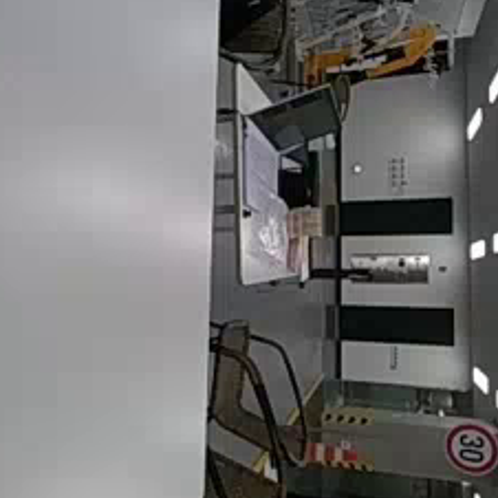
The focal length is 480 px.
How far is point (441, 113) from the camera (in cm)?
883.2
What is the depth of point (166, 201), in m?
0.591
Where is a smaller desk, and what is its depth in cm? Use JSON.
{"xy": [247, 250], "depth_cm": 130.8}
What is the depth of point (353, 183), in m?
9.448
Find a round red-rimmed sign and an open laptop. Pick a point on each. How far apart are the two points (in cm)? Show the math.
Round red-rimmed sign: at (472, 448), depth: about 422.5 cm
Open laptop: at (305, 117), depth: about 136.6 cm
Offset across the image: about 297.2 cm
Depth offset = 422.5 - 136.6 = 285.9 cm
Straight-line distance = sqrt(offset across the image^2 + depth offset^2) = sqrt(297.2^2 + 285.9^2) = 412.4 cm
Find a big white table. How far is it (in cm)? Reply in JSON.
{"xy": [71, 272], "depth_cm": 41.7}
